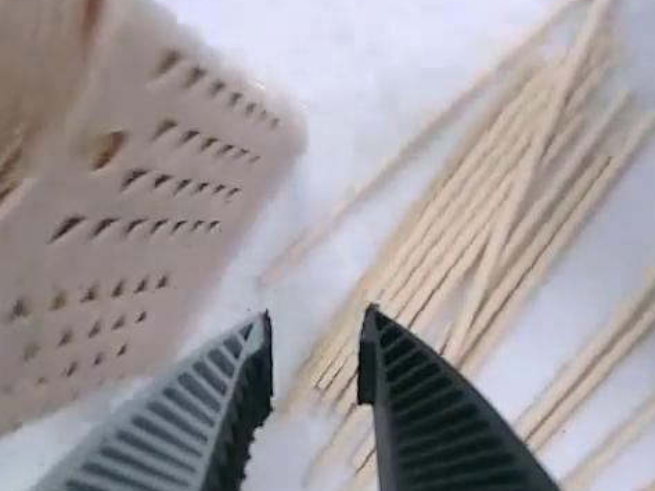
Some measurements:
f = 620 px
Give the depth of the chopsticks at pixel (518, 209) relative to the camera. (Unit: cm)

26.1

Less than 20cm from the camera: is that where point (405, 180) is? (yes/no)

no

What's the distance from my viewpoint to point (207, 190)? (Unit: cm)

22.4

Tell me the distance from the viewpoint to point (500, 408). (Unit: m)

0.263

